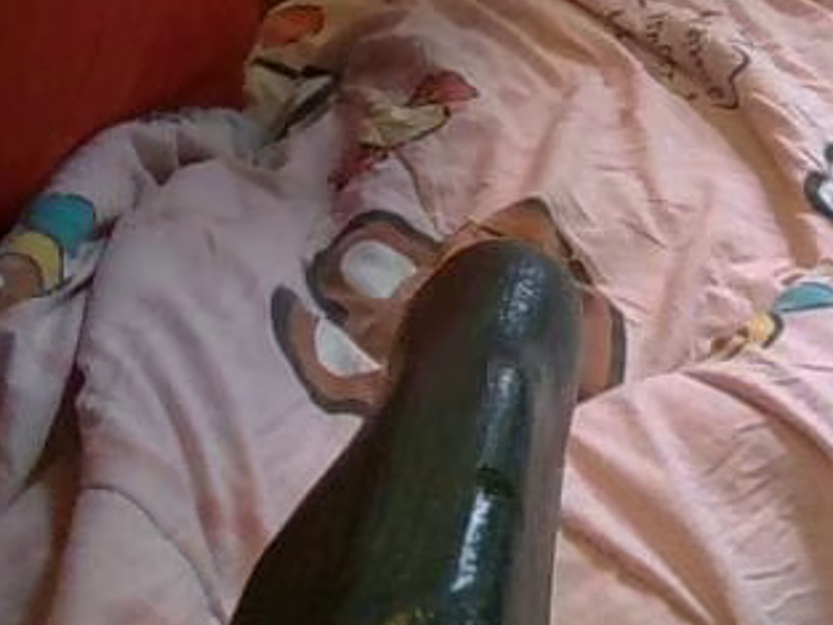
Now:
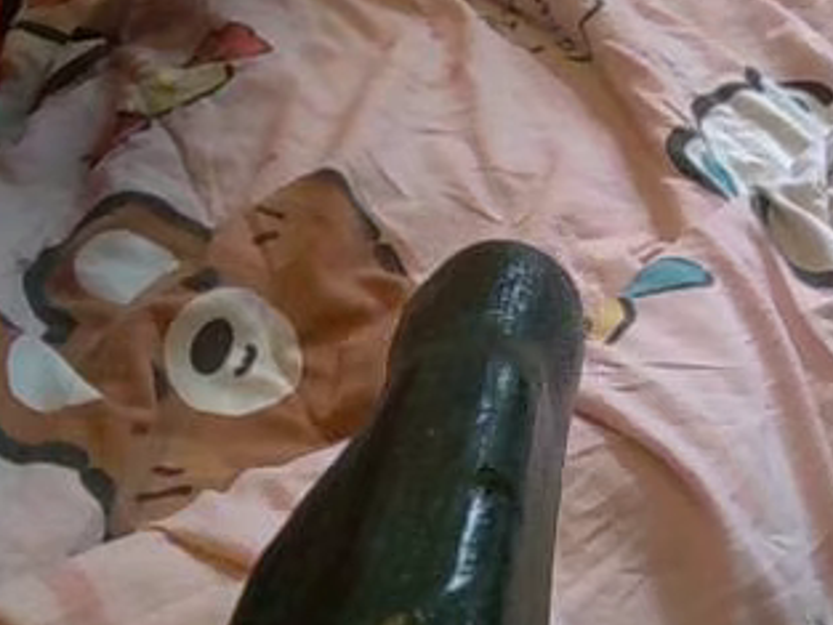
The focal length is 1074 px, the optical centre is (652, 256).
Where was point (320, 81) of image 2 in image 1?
[516, 121]
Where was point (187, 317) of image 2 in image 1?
hidden
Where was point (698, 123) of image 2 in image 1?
[830, 167]
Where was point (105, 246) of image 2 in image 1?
[362, 252]
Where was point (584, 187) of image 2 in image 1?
[735, 219]
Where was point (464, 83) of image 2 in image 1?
[633, 126]
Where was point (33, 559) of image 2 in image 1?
hidden
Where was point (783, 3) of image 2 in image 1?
out of view
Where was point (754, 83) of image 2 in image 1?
out of view
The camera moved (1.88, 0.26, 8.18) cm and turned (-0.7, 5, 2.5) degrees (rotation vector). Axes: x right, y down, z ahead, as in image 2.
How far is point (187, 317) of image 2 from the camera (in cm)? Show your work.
Same point in image 1: hidden, so can't triangulate
Depth by eye ~ 30.8 cm
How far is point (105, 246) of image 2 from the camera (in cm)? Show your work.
Same point in image 1: (362, 252)
Lens distortion: small
With the camera's turn undone = (362, 252) rotated by (0.7, -5, -2.5) degrees = (259, 254)
Disparity in x = 259 - 105 = 154 px
Pixels from centre = 259 - 652 = -393 px
Depth = (focal length * move right - pixels from centre * move ahead) / disparity = (1074 * 1.88 - (-393) * 8.18) / 154 = (2019.12 - (-3214.74)) / 154 = 5233.86 / 154 = 34.0 cm
